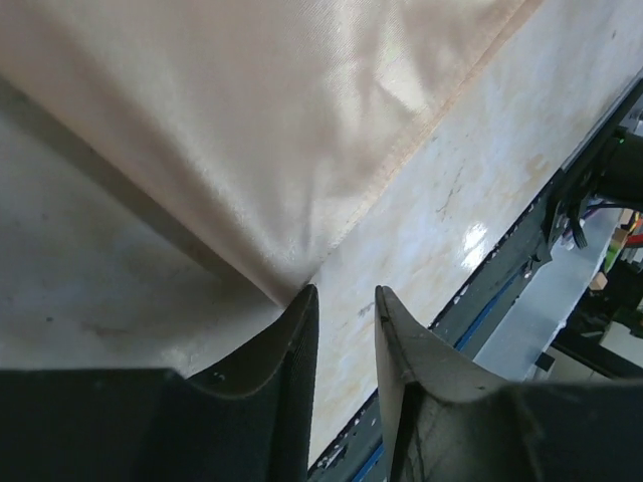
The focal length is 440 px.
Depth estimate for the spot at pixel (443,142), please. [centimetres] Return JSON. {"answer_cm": 17.8}
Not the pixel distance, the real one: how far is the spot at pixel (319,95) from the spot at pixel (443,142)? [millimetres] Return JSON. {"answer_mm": 81}
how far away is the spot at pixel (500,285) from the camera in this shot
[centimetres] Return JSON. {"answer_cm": 33.9}
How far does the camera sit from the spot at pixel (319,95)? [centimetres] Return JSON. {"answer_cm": 11.6}
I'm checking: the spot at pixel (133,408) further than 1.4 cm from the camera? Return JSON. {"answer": true}
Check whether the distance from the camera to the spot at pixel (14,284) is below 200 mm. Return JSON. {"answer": true}
